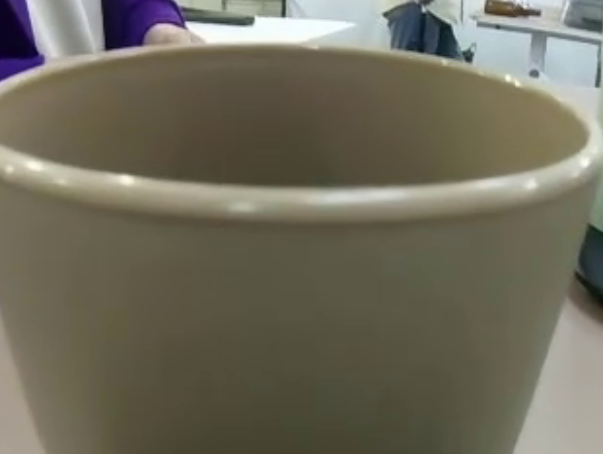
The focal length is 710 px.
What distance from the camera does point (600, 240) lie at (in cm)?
45.7

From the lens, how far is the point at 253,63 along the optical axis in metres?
0.120

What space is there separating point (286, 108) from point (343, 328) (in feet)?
0.228

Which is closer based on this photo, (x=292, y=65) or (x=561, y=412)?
(x=292, y=65)

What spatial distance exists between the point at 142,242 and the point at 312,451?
0.088 ft

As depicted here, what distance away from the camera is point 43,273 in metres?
0.065

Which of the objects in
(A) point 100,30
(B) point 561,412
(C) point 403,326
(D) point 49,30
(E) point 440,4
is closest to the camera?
(C) point 403,326

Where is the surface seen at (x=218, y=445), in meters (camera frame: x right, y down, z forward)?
(-0.008, 0.021, 0.067)

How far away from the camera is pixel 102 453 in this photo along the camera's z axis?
73mm

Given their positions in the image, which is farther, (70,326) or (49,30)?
(49,30)

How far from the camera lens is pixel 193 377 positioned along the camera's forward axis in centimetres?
6.3

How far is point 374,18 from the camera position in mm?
3429

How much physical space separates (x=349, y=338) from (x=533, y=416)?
24.9 cm

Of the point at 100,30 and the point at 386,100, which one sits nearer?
the point at 386,100

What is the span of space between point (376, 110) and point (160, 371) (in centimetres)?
7.2

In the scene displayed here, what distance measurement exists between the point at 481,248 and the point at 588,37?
2.246 metres

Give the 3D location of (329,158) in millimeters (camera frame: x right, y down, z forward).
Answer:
(5, -12, 126)

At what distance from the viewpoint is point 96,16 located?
645mm

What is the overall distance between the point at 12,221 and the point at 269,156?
0.216 feet

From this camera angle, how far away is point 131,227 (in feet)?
0.190

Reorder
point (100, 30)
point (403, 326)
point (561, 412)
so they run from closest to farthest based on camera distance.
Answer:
point (403, 326)
point (561, 412)
point (100, 30)

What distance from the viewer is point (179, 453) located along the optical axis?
68mm

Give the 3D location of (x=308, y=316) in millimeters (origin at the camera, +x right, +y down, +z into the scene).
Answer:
(1, 8, 60)
